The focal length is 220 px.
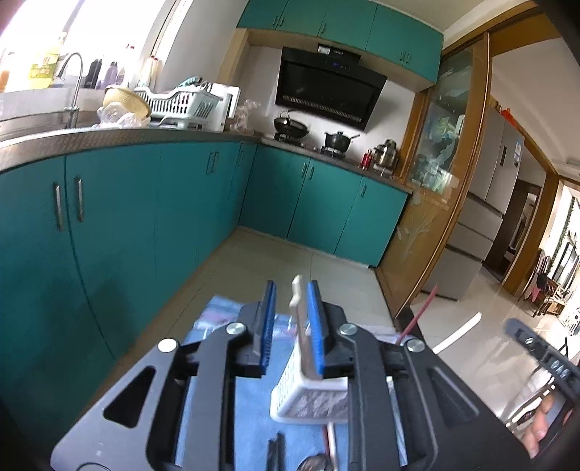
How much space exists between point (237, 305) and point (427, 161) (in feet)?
5.727

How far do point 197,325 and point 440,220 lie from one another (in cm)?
136.1

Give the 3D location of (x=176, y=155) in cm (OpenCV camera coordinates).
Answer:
(-39.5, -25.8, 67.2)

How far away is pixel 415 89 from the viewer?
5.388 ft

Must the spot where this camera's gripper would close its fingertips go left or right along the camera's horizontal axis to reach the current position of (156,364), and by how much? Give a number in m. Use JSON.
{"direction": "left", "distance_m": 0.042}

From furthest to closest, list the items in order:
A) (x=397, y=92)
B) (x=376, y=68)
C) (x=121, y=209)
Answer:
(x=397, y=92) → (x=376, y=68) → (x=121, y=209)

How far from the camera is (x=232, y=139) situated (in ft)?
3.684

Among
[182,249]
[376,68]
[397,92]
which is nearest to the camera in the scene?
[182,249]

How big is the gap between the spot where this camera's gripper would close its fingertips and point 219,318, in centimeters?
33.0

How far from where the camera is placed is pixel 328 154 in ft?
5.890

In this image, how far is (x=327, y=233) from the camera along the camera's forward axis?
6.009 feet

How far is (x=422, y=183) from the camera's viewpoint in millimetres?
1491

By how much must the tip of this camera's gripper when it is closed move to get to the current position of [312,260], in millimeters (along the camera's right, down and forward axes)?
(179, 210, 1630)

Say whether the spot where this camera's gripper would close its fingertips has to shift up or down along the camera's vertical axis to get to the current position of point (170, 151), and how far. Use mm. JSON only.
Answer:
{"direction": "up", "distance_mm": 296}

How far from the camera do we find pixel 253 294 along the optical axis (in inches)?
47.52

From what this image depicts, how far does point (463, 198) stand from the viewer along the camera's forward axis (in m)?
0.993

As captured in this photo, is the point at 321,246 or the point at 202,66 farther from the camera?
the point at 321,246

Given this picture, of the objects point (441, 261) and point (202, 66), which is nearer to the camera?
point (202, 66)

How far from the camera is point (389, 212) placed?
169.7cm

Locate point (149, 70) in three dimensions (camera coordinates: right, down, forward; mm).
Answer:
(-805, -910, 830)

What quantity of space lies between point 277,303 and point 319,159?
1068 mm

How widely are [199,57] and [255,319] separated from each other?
178.9 cm

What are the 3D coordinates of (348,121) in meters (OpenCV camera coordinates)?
(0.543, -1.012, 1.867)

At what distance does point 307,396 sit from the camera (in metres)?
0.194

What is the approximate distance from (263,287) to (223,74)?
1.732 meters

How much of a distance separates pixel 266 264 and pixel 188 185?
84.1 centimetres
